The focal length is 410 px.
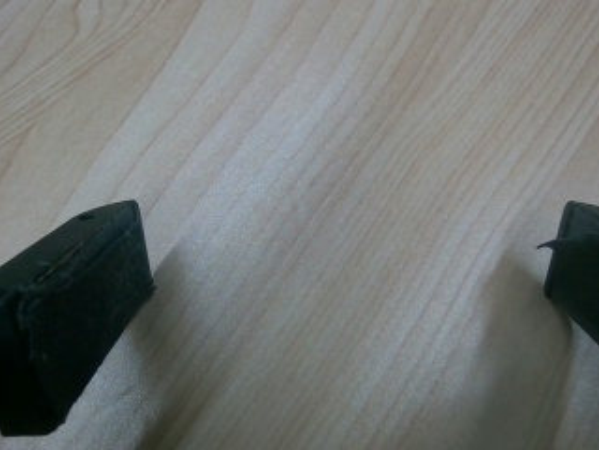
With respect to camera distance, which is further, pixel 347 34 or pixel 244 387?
pixel 347 34

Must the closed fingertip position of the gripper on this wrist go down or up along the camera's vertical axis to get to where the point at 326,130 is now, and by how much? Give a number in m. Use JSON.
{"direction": "up", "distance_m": 0.028}

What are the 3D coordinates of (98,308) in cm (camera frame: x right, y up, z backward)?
(-3.3, -1.4, -6.9)

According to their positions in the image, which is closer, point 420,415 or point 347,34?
point 420,415

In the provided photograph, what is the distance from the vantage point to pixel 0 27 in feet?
0.432

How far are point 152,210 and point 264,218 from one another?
0.029 m

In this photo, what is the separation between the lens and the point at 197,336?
0.093m

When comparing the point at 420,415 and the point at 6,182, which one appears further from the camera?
the point at 6,182

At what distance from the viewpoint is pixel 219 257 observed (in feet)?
0.326

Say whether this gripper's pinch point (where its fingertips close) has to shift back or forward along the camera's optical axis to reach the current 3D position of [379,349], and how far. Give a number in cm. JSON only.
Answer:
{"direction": "back", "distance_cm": 2.1}

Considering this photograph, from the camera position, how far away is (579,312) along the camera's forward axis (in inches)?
2.96

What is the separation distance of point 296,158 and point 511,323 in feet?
0.218

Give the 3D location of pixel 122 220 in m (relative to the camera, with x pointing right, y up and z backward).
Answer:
(-0.033, 0.001, -0.077)

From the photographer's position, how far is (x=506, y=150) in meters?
0.108

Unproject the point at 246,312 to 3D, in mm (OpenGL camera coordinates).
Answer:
(-12, -20, -94)

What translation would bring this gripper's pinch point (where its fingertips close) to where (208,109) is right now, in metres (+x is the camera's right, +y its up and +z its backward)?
(-0.041, 0.035, -0.006)

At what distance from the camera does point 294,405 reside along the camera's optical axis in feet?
0.283

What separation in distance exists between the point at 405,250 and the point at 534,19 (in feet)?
0.302

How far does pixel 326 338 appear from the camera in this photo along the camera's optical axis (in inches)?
3.59

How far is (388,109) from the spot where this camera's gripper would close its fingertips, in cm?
3.6

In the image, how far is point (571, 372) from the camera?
0.086 metres

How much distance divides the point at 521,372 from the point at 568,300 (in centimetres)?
2.0

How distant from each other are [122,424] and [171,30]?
11.1cm

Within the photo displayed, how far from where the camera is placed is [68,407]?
62 millimetres
